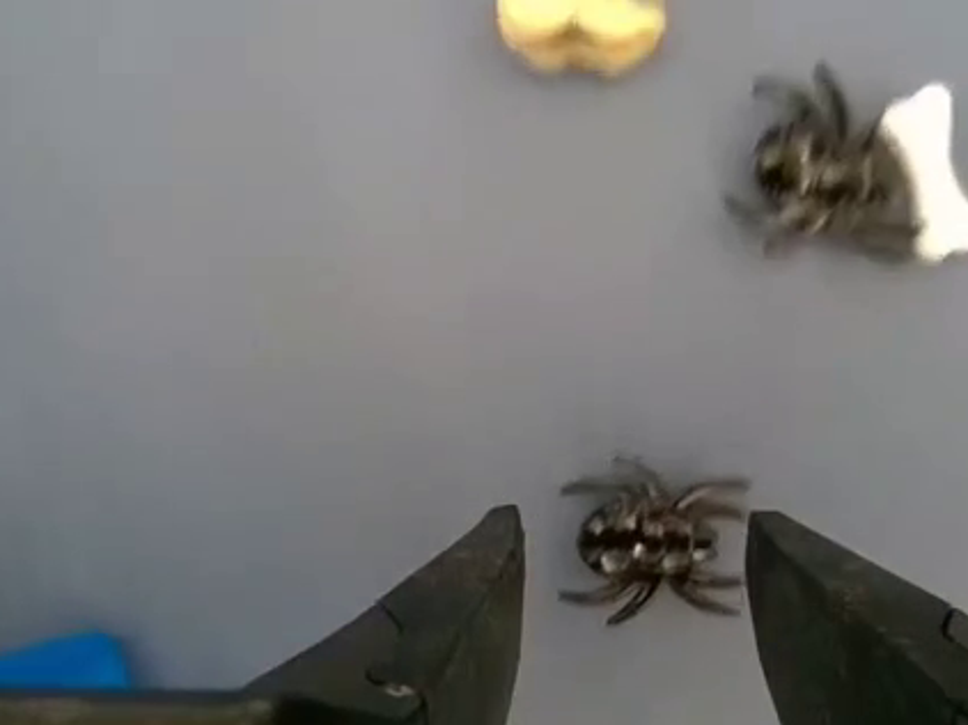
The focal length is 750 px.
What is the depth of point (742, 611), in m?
0.128
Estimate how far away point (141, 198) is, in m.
0.126
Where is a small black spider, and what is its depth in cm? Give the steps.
Position in the image: (826, 170)
Edge pixels: (820, 234), (826, 65)
Size in the image = sqrt((826 - 820)**2 + (234 - 65)**2) = 169 px
True size ~ 2.8 cm
Distance = focal length * true size / size in the image = 750 * 2.8 / 169 = 12.4 cm
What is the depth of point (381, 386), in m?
0.127
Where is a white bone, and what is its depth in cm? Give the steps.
Position in the image: (918, 115)
Edge pixels: (910, 94), (956, 253)
Size in the image = sqrt((956 - 910)**2 + (253 - 94)**2) = 166 px
True size ~ 2.6 cm
Distance = focal length * true size / size in the image = 750 * 2.6 / 166 = 11.7 cm
